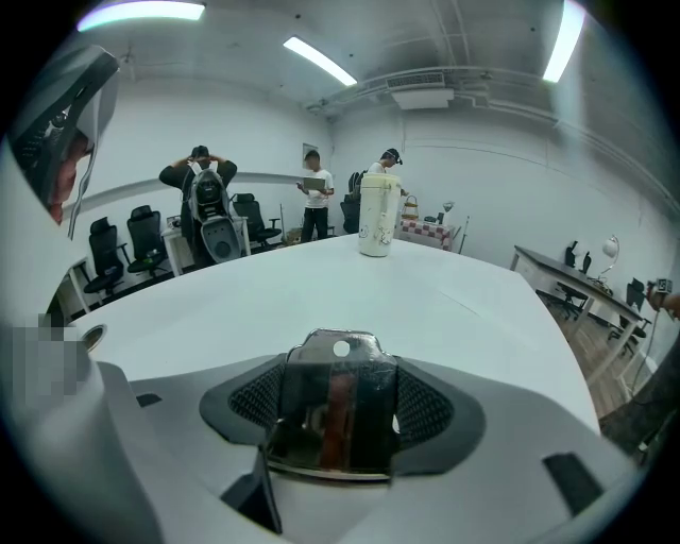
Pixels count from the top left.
Which lies at the greater depth: the white table @ column 318, row 286 or the spot at pixel column 434, row 320?
A: the white table @ column 318, row 286
B: the spot at pixel column 434, row 320
A: the white table @ column 318, row 286
From the camera's point of view, which is nearer: the spot at pixel column 306, row 171 or the spot at pixel column 481, row 217?
A: the spot at pixel column 481, row 217
B: the spot at pixel column 306, row 171
A: the spot at pixel column 481, row 217
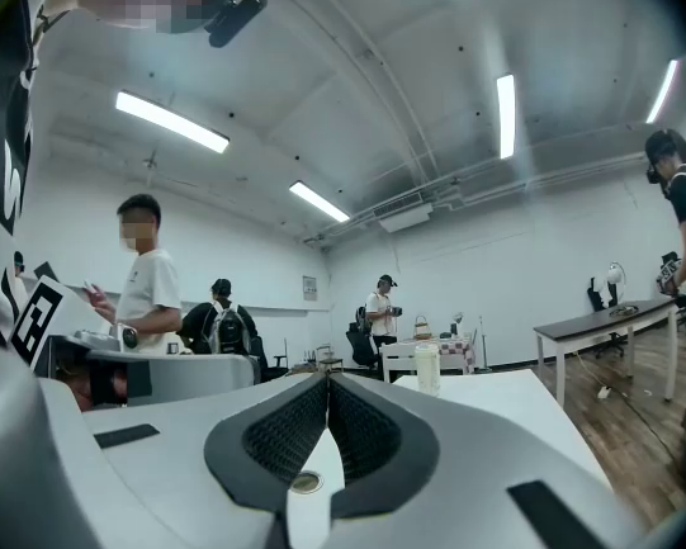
Which lies at the greater depth: the spot at pixel column 350, row 237 or the spot at pixel column 490, row 190?
A: the spot at pixel column 490, row 190
B: the spot at pixel column 350, row 237
B: the spot at pixel column 350, row 237
From the camera's point of view, which is nearer: the spot at pixel column 317, row 138 or the spot at pixel column 304, row 110?
A: the spot at pixel column 304, row 110
B: the spot at pixel column 317, row 138
A: the spot at pixel column 304, row 110
